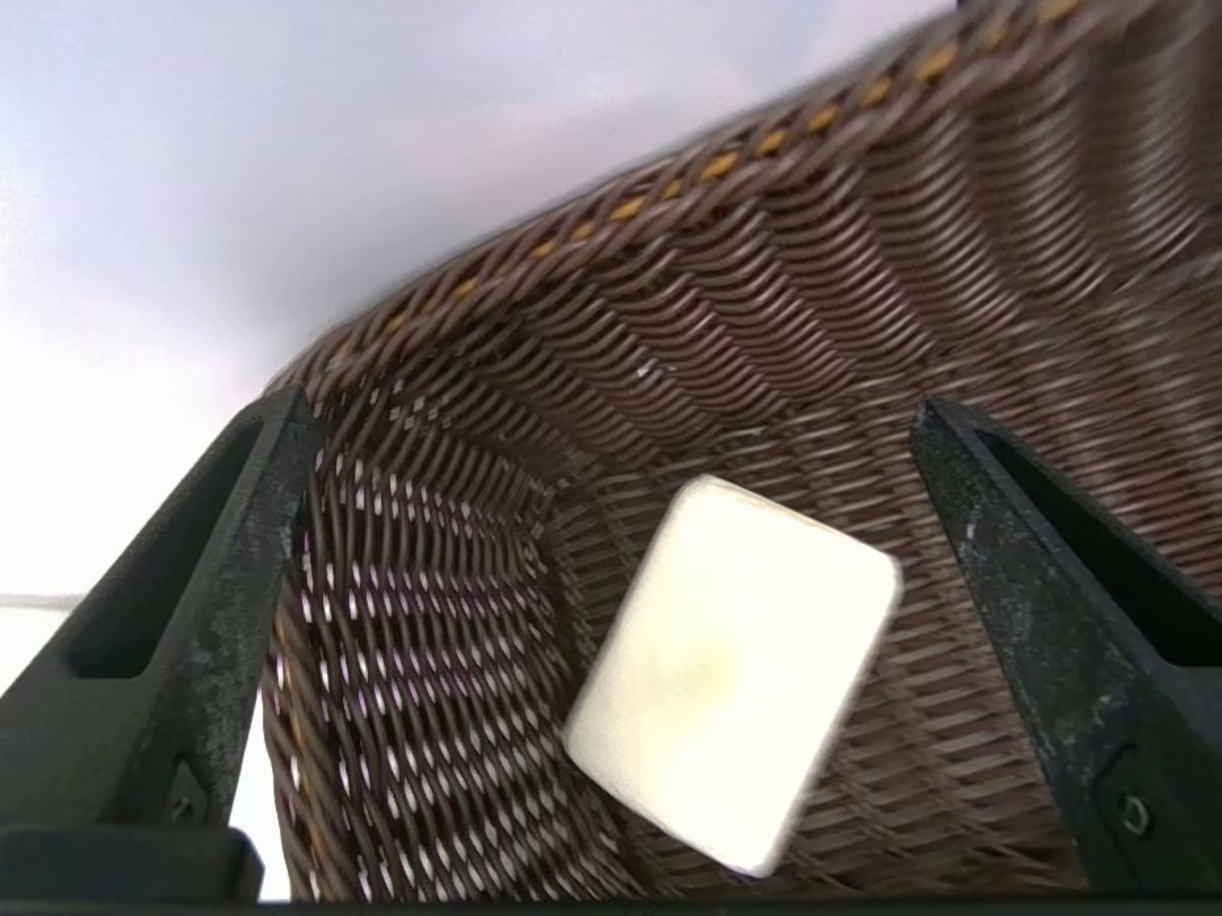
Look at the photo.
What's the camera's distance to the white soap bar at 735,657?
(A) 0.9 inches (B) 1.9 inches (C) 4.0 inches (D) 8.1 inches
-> D
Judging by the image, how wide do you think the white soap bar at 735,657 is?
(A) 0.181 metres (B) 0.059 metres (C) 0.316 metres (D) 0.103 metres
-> B
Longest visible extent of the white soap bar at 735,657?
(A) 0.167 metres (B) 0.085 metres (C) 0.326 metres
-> B
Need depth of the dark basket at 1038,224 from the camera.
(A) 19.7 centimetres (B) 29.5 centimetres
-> A
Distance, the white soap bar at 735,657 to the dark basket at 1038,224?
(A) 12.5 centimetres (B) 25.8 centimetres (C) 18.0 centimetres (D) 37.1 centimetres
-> A
